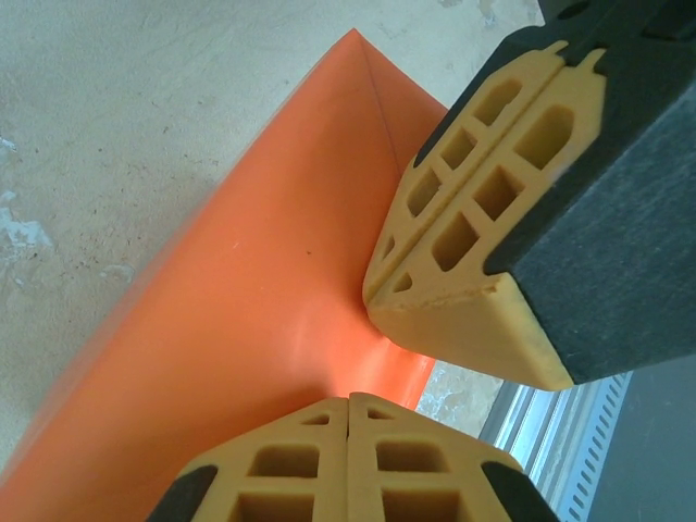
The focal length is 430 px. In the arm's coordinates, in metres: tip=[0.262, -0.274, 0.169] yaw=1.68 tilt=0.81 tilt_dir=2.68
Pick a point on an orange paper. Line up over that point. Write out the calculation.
Orange paper: at (243, 326)
Where the gripper would land: (204, 372)
Error right in the image: about -0.024 m, after correcting for the viewing angle (in raw pixels, the point is right of the landing spot)
Error up in the image: about 0.018 m
Image right, in the arm's axes = (cos(yaw), sin(yaw)) = (cos(1.68), sin(1.68)) = (-0.109, 0.994)
Image up, in the arm's axes = (-sin(yaw), cos(yaw)) = (-0.994, -0.109)
Move = error right * image right + error up * image up = -0.024 * (-0.109, 0.994) + 0.018 * (-0.994, -0.109) = (-0.015, -0.026) m
Target = tip + move = (0.262, -0.274) + (-0.015, -0.026) = (0.247, -0.300) m
Distance to move = sqrt((-0.015)^2 + (-0.026)^2) = 0.030 m
Lined up before moving (within 0.02 m)? 0.030 >= 0.02, so no
